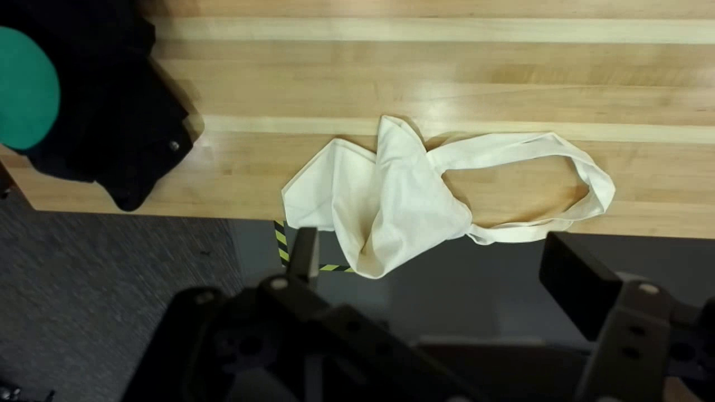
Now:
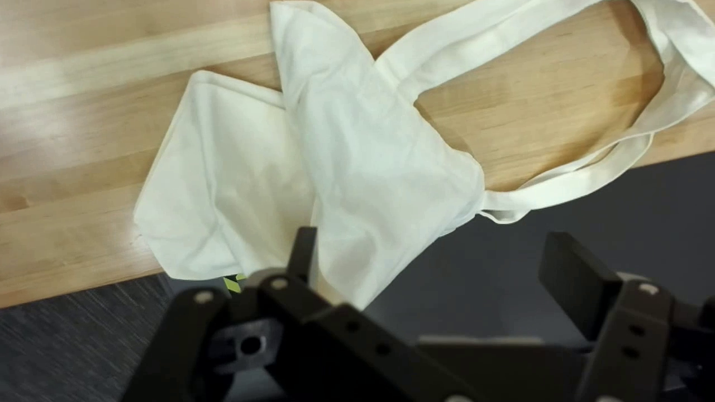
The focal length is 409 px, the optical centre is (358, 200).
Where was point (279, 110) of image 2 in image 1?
[371, 163]
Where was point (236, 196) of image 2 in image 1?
[340, 201]
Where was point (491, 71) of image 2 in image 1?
[489, 167]
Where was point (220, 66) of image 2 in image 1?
[348, 136]
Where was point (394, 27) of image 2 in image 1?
[441, 136]
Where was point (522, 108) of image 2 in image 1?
[503, 187]
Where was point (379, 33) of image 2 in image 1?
[433, 138]
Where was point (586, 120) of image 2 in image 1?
[539, 202]
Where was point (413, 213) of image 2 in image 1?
[425, 232]
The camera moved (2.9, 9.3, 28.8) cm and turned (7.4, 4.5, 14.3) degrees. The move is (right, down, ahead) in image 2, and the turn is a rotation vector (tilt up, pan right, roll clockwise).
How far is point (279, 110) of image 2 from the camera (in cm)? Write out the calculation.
Same point in image 1: (371, 163)
Lens distortion: small
With the camera's turn undone = (371, 163) rotated by (-7.4, -4.5, -14.3) degrees = (336, 217)
Parallax in y = 217 - 110 = 107 px
Pixels from centre = 217 - 200 = 17 px
Depth = (focal length * move down - pixels from centre * move ahead) / parallax = (409 * 9.3 - 17 * 28.8) / 107 = (3803.7 - 489.6) / 107 = 3314.1 / 107 = 31.0 cm
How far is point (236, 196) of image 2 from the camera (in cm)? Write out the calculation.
Same point in image 1: (340, 201)
Lens distortion: small
With the camera's turn undone = (340, 201) rotated by (-7.4, -4.5, -14.3) degrees = (315, 262)
Parallax in x = 315 - 236 = 79 px
Pixels from centre = 315 - 358 = -43 px
Depth = (focal length * move right - pixels from centre * move ahead) / parallax = (409 * 2.9 - (-43) * 28.8) / 79 = (1186.1 - (-1238.4)) / 79 = 2424.5 / 79 = 30.7 cm
